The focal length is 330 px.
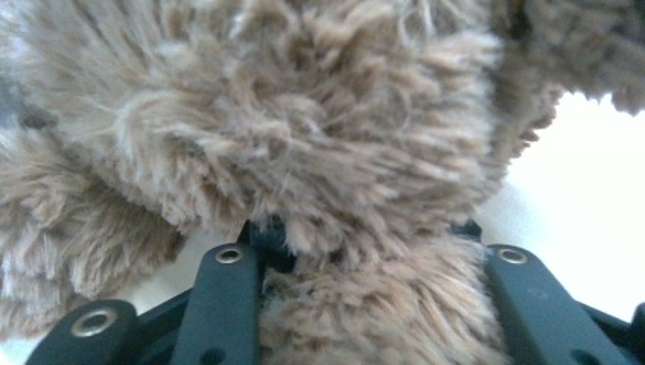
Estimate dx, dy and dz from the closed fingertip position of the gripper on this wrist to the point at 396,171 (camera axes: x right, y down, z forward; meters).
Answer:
(0.006, -0.009, -0.047)

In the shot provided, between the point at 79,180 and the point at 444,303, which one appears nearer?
the point at 444,303

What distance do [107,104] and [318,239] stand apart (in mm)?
55

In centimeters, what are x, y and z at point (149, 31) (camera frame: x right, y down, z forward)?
(-3.3, -2.9, 6.3)

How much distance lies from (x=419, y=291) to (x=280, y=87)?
0.156 feet

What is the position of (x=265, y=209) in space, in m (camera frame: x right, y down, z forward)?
(-0.012, 0.006, 0.072)

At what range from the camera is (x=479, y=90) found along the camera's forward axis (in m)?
0.062

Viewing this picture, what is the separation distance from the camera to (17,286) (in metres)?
0.091

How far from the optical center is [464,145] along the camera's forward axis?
6.5cm

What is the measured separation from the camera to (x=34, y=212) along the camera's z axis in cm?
8.6

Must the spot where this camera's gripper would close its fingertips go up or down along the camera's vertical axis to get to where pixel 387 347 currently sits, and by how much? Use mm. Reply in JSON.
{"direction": "down", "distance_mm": 23}

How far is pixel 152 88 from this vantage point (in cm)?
6.7

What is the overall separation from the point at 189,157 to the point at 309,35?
0.117ft

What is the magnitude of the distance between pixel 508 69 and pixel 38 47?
0.099 metres

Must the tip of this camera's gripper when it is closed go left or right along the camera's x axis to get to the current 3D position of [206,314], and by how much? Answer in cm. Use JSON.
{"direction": "left", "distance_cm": 2.8}

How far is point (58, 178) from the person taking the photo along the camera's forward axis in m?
0.088

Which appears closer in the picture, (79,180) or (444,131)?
(444,131)

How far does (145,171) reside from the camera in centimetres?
7.4

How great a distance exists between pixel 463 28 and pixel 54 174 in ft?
0.340

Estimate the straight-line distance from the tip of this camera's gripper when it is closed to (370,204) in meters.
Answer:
0.045

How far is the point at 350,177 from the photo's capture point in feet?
0.212

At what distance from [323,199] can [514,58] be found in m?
0.046

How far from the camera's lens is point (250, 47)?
0.060m

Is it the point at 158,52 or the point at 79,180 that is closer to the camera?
the point at 158,52

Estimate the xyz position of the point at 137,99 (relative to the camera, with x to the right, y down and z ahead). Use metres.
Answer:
(-0.038, -0.017, 0.068)
